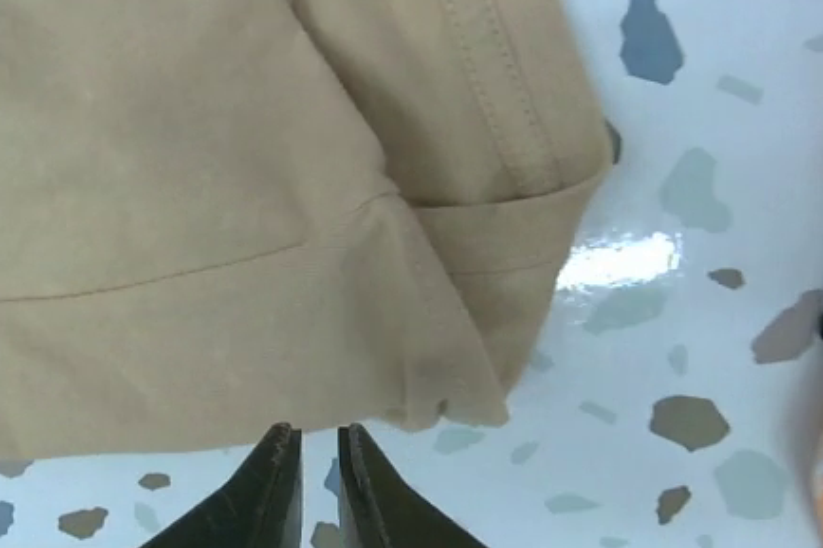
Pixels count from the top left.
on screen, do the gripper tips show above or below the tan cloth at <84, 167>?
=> Below.
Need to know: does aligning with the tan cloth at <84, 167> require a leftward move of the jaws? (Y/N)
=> Y.
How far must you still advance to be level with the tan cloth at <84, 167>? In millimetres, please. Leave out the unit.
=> 78
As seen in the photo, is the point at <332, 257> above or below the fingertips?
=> Above.
